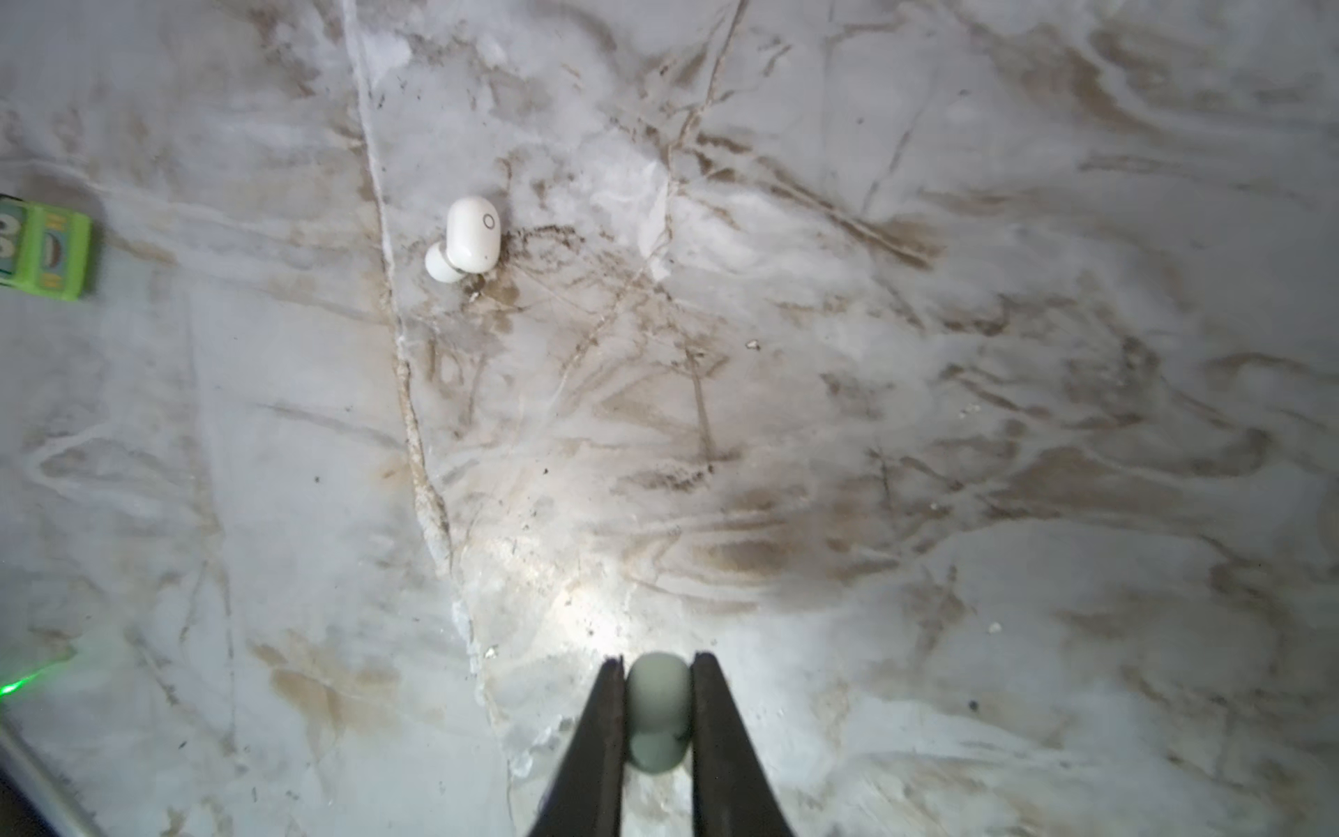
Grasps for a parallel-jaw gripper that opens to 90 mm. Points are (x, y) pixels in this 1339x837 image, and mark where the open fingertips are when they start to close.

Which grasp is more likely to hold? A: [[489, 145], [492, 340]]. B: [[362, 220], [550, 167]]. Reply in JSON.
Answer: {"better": "A", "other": "slips"}

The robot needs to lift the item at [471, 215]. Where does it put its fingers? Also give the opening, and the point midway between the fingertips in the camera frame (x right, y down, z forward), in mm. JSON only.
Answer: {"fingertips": [[467, 142], [477, 352]], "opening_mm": 63, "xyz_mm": [-61, -50, 151]}

